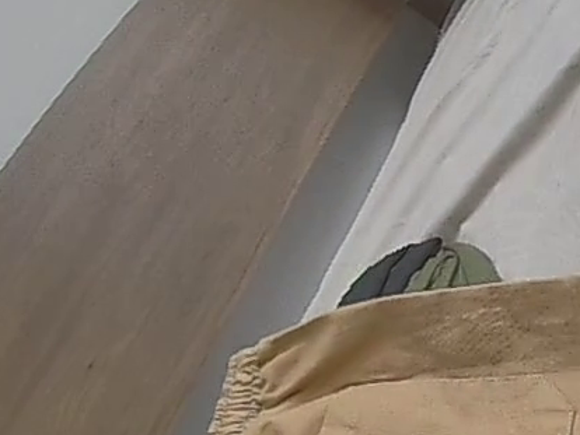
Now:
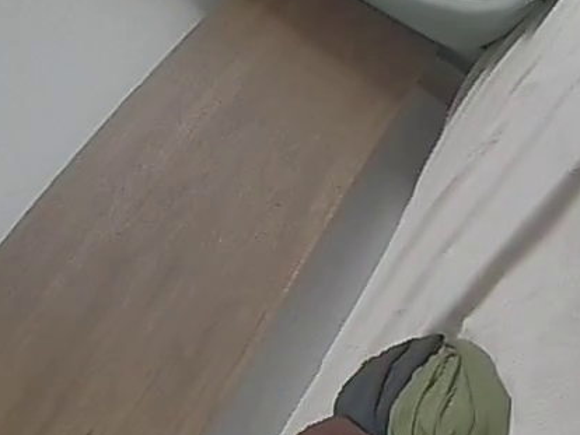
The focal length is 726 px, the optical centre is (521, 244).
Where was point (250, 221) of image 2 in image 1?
[243, 147]
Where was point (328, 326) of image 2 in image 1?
[327, 244]
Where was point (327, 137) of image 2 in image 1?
[318, 60]
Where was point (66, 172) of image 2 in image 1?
[56, 106]
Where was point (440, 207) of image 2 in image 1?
[435, 122]
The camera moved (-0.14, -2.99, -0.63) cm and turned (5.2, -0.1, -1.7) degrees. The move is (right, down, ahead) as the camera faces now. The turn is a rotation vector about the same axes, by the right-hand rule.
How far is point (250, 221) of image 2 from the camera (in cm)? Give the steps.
Match in image 1: (243, 147)
Lens distortion: too large to triangulate
Estimated depth ~ 111.1 cm
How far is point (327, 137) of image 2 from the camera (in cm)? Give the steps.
Match in image 1: (318, 60)
Lens distortion: too large to triangulate
Estimated depth ~ 125.5 cm
